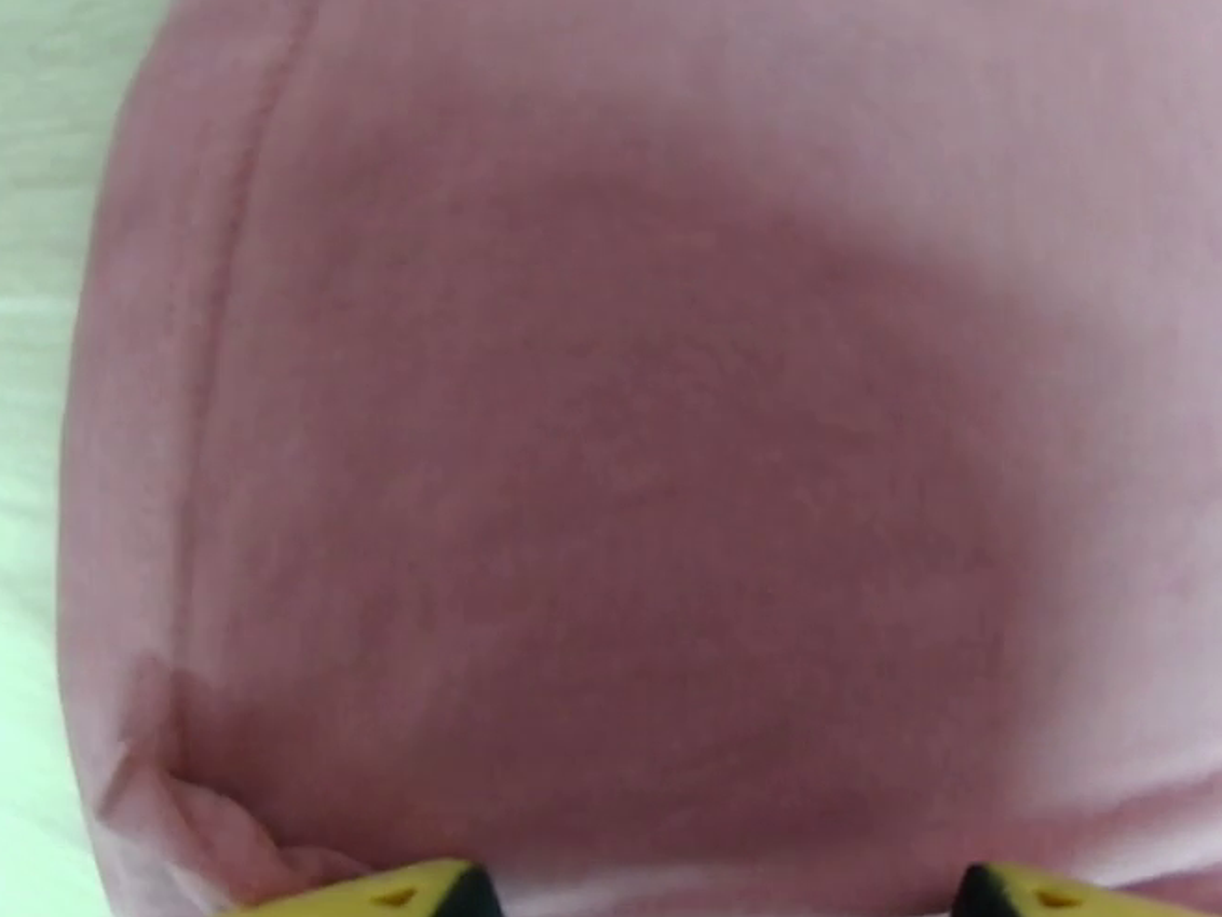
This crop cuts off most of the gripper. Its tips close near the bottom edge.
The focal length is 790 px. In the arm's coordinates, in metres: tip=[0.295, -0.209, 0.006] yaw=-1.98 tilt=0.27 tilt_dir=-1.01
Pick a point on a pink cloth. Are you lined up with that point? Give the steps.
Pink cloth: pixel (723, 438)
Where the gripper would land: (732, 902)
Gap right in the picture ≈ -0.001 m
Gap up in the picture ≈ 0.058 m
Picture right, in the arm's axes = (cos(yaw), sin(yaw)) = (cos(-1.98), sin(-1.98)) = (-0.398, -0.917)
Picture up, in the arm's axes = (-sin(yaw), cos(yaw)) = (0.917, -0.398)
Move = gap right × picture right + gap up × picture up = -0.001 × (-0.398, -0.917) + 0.058 × (0.917, -0.398) = (0.054, -0.022) m
New position = tip + move = (0.295, -0.209) + (0.054, -0.022) = (0.349, -0.231) m
Distance to move = √(0.054² + (-0.022)²) = 0.058 m
Lined up (within 0.02 m)? 0.058 ≥ 0.02, so no
